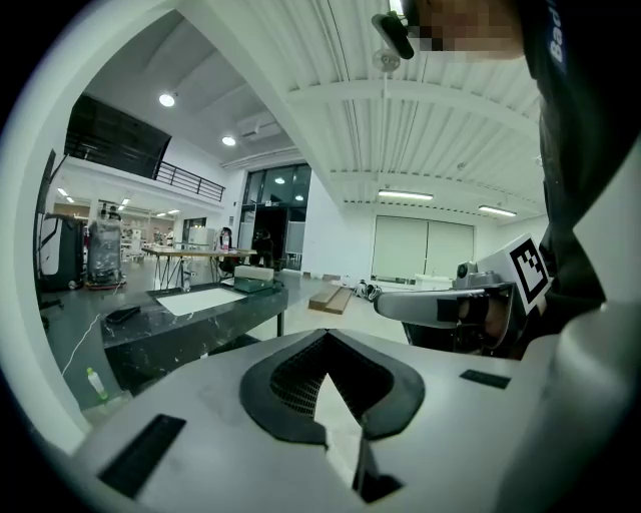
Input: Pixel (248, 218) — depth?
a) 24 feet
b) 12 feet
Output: a)
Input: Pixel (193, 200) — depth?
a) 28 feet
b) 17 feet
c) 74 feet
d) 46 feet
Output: b)
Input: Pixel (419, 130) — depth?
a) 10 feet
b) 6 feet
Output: b)
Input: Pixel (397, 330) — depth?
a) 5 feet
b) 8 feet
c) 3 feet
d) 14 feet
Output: b)
